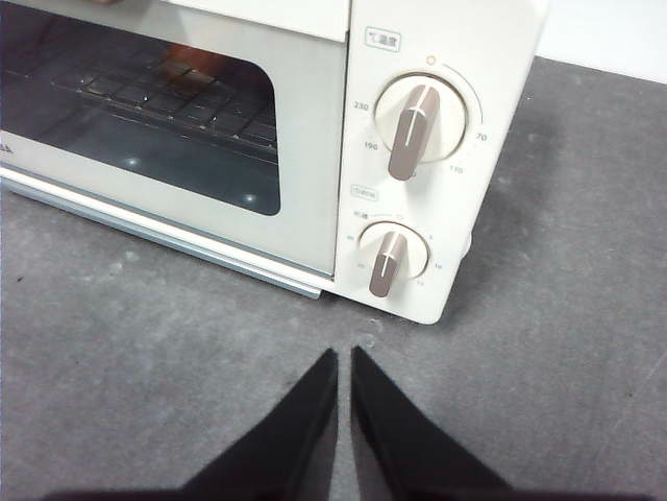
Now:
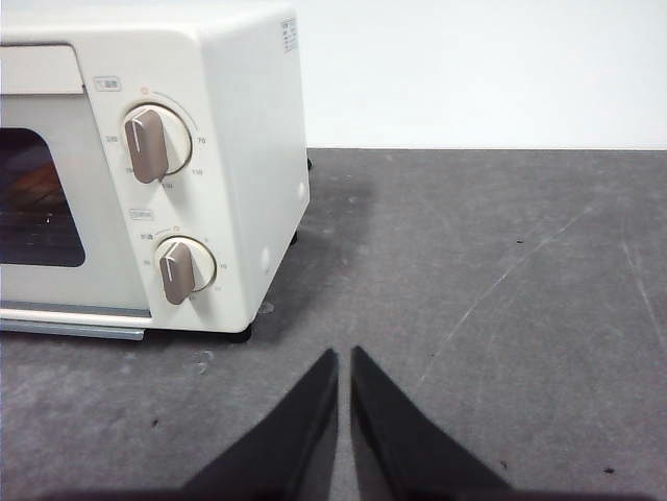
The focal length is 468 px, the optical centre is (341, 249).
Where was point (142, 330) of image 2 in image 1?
[319, 290]
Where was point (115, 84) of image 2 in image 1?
[393, 42]
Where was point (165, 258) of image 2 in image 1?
[384, 255]
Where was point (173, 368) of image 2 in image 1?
[341, 334]
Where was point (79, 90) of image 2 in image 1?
[340, 37]
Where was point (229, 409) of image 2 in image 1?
hidden
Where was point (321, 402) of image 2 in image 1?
on the gripper
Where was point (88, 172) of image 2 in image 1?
[313, 131]
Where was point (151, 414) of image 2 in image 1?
hidden
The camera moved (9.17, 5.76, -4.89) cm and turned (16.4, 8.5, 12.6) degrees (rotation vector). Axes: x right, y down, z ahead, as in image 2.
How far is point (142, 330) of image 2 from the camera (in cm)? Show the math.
In image 1: (319, 290)
Lens distortion: small
Corrected for the turn = (319, 290) rotated by (-16.4, -8.5, -12.6) degrees = (270, 446)
Parallax in x = 270 − 142 = 128 px
Pixels from centre = 270 − 341 = -71 px
Depth = (focal length × move right − pixels from centre × move ahead) / parallax = (468 × 9.17 − (-71) × (-4.89)) / 128 = (4291.56 − 347.19) / 128 = 3944.37 / 128 = 30.8 cm
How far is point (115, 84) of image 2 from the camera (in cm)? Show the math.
In image 1: (393, 42)
Lens distortion: small
Corrected for the turn = (393, 42) rotated by (-16.4, -8.5, -12.6) degrees = (293, 188)
Parallax in x = 293 − 115 = 178 px
Pixels from centre = 293 − 341 = -48 px
Depth = (focal length × move right − pixels from centre × move ahead) / parallax = (468 × 9.17 − (-48) × (-4.89)) / 178 = (4291.56 − 234.72) / 178 = 4056.84 / 178 = 22.8 cm
